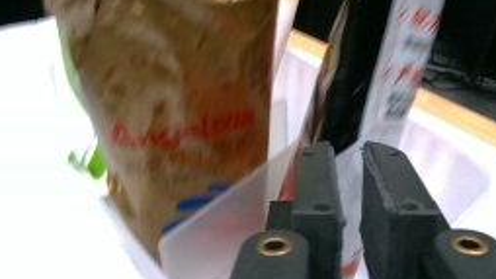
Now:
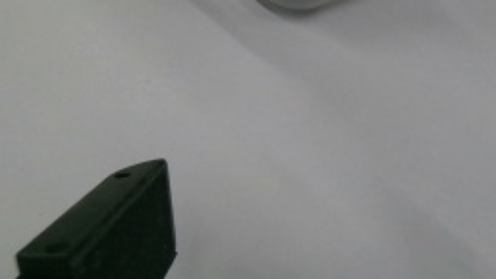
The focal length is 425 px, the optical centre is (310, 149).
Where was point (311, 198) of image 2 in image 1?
out of view
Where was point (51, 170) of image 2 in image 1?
out of view
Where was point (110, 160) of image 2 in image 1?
out of view
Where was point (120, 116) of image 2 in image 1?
out of view
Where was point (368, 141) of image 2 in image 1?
out of view
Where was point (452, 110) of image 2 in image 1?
out of view
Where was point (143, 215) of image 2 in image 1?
on the gripper
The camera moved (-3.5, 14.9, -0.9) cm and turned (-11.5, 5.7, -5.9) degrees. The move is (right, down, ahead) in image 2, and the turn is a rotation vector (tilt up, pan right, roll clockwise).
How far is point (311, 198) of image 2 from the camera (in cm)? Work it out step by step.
In image 1: out of view, so can't triangulate
Estimated depth ≈ 15.3 cm
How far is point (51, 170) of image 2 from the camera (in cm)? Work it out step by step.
In image 1: out of view, so can't triangulate
Estimated depth ≈ 13.7 cm
